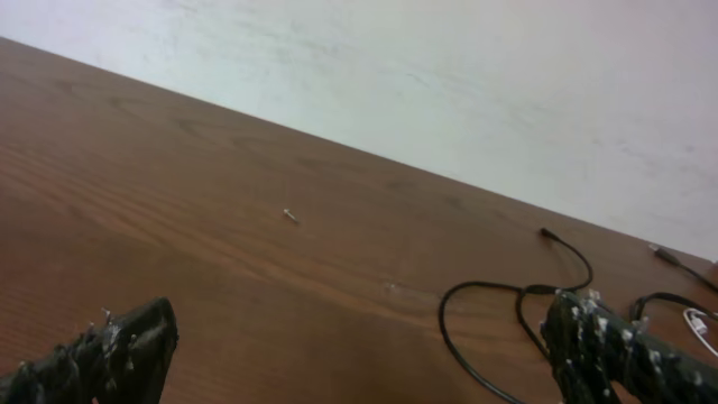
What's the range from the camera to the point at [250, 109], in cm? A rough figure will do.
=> 63 cm
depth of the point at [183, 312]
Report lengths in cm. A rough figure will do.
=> 28 cm
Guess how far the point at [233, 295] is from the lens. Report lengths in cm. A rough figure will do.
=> 30 cm
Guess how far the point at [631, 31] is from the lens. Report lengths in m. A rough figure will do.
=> 0.48 m
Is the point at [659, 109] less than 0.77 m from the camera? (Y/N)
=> Y
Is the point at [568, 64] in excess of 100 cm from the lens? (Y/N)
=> N
